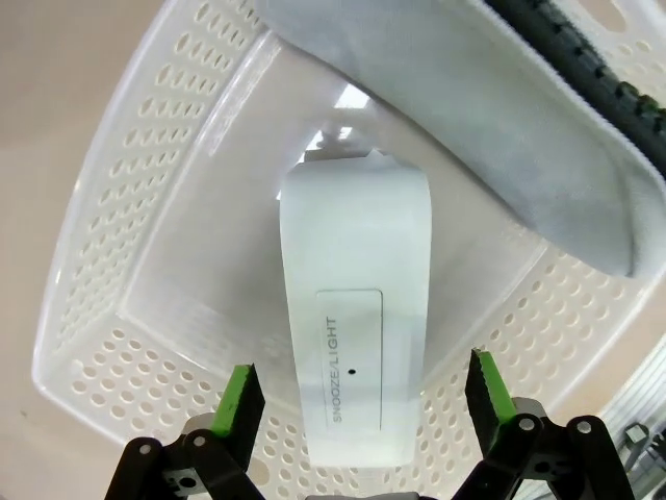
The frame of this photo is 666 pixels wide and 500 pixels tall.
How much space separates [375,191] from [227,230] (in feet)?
0.33

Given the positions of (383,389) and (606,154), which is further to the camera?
(383,389)

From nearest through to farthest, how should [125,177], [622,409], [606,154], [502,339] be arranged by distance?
[606,154] < [125,177] < [502,339] < [622,409]

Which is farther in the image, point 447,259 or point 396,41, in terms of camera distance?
point 447,259

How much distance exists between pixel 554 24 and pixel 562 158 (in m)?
0.05

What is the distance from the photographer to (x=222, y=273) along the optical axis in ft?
0.64

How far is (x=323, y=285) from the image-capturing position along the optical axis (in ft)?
0.40

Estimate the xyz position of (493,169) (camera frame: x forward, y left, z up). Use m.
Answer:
(0.150, -0.069, 0.037)

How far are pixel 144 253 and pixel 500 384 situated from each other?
18.3cm

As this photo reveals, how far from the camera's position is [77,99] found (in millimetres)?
161

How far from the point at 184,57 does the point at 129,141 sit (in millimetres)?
35

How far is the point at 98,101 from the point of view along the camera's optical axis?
162mm

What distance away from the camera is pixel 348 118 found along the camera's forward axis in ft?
0.57

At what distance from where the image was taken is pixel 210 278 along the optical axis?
19.7 centimetres

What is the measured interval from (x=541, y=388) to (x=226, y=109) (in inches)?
7.88

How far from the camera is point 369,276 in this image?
0.12 m

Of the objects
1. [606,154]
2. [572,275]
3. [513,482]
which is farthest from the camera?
[572,275]

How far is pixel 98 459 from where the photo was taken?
252mm

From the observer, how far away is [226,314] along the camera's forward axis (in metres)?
0.20

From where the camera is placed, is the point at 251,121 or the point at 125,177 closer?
the point at 125,177

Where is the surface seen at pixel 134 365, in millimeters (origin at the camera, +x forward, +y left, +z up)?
(184, 110, -61)

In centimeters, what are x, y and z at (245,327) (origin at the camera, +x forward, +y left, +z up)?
(20.8, 5.0, -4.1)

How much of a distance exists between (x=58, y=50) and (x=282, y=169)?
15.3 cm
